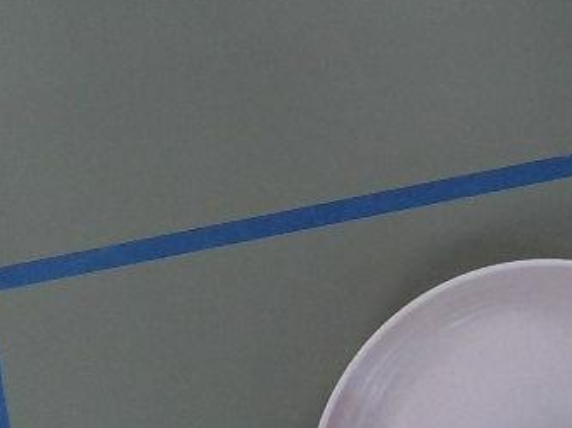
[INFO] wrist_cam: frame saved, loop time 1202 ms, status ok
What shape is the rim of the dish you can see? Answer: Round, partly out of view
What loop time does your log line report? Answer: 1202 ms
Quick one: depth of the plate located at 550,404? Reply in plain English. Answer: Depth: 34.8 cm.
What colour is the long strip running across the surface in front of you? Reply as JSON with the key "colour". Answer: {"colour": "blue"}
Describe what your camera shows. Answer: A plain grey surface fills most of the view, with a long blue strip that looks like tape running across it at a slant. A pale pinkish dish is partly visible in the bottom right corner. Another bit of blue shows at the lower left edge.
